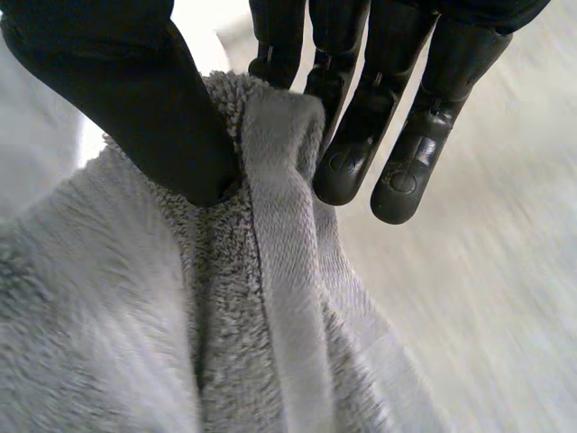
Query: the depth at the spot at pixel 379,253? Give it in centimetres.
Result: Approximately 60 cm
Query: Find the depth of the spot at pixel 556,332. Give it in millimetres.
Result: Approximately 472 mm
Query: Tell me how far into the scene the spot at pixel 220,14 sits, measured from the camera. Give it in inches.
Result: Approximately 32 in
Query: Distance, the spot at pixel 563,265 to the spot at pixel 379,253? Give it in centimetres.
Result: Approximately 25 cm
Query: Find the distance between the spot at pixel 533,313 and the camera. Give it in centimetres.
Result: Approximately 49 cm
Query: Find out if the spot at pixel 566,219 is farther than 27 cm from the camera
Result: Yes
